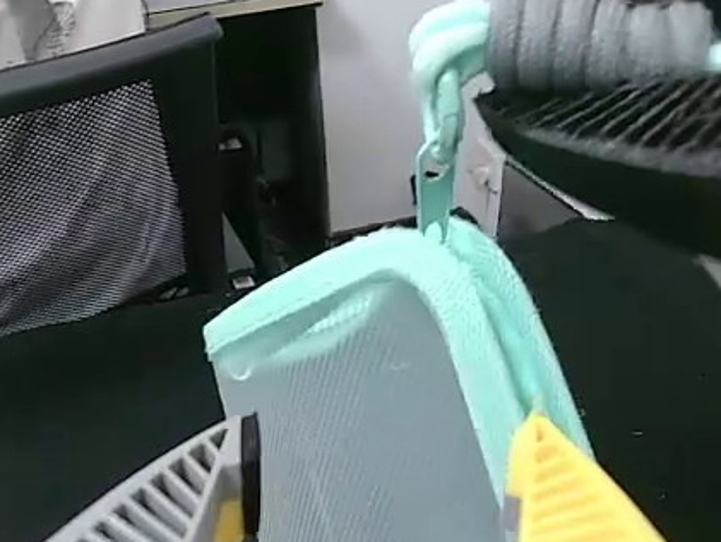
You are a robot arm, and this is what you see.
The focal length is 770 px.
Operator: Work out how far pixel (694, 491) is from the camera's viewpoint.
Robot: About 38.5 centimeters.
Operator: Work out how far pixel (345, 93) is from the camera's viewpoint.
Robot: About 158.6 centimeters.
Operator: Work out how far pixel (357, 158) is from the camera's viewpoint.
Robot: About 164.5 centimeters.
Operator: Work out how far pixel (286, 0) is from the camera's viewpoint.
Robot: About 134.5 centimeters.
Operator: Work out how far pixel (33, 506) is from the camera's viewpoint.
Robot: About 45.8 centimeters.
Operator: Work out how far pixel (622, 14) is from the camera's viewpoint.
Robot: About 13.0 centimeters.
